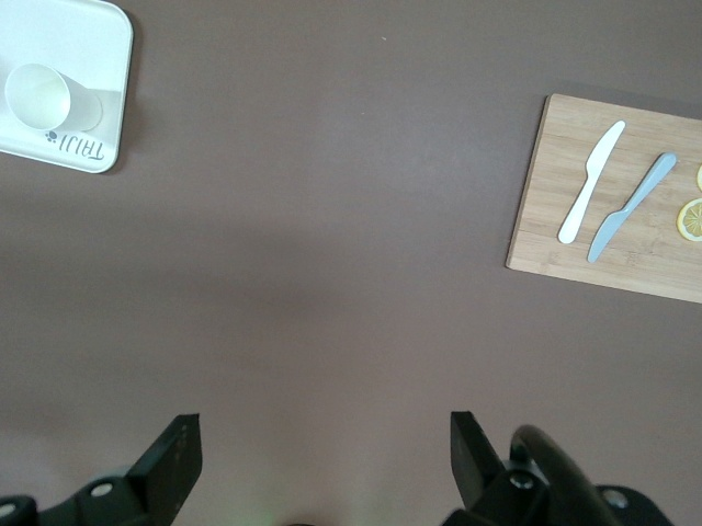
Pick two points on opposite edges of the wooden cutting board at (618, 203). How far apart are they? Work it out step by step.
Actual size ≈ 24.0 cm
Edges: (603, 285), (636, 109)
Apparent size = √((636 − 603)² + (285 − 109)²) = 179 px
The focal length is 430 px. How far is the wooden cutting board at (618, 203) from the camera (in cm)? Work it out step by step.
Distance = focal length × actual size / apparent size = 430 × 24.0 / 179 = 57.7 cm
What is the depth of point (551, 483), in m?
0.098
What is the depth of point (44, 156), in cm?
58.4
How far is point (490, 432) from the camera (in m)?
0.655
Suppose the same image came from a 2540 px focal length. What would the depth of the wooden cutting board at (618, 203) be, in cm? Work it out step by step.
Distance = focal length × actual size / apparent size = 2540 × 24.0 / 179 = 340.6 cm
